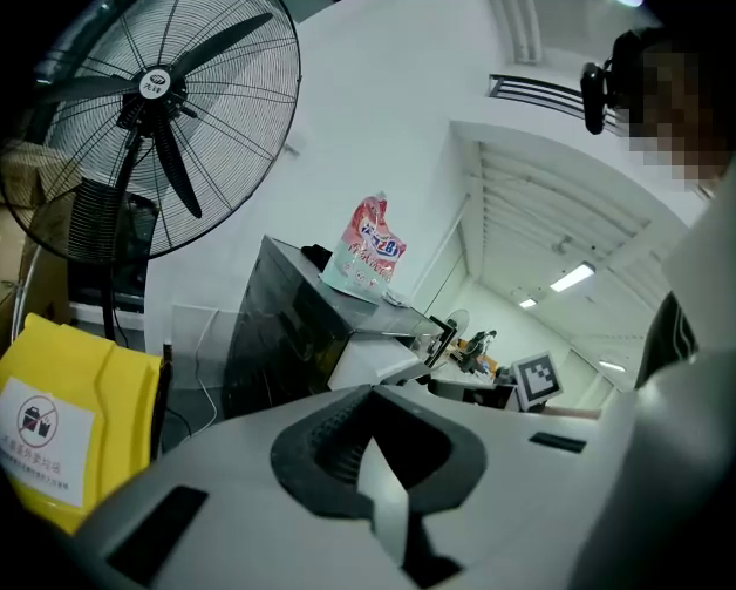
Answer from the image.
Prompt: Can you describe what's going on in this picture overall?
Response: This is a tilted wide-angle view of a white-walled indoor workspace, with a large black fan at upper left and a yellow bin with a paper sign below it. A pink and pale green packet sits on a dark, glossy cabinet in the middle, and a cluttered table under ceiling lights is visible further back. A person's pixelated face appears at the upper right, and pale gripper hardware fills the foreground.

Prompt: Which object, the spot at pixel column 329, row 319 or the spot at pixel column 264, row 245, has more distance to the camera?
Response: That's the spot at pixel column 264, row 245.

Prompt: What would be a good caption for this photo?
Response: A gripper's-eye view of a bright workspace with a big fan and a packet on a dark cabinet.

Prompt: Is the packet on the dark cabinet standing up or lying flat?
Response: Standing up

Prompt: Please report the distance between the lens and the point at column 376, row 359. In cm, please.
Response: 24.8 cm from the camera.

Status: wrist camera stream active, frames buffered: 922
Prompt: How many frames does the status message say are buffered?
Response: The status message says 922 frames are buffered.

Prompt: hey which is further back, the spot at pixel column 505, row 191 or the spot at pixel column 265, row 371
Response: I'd go with the spot at pixel column 505, row 191.

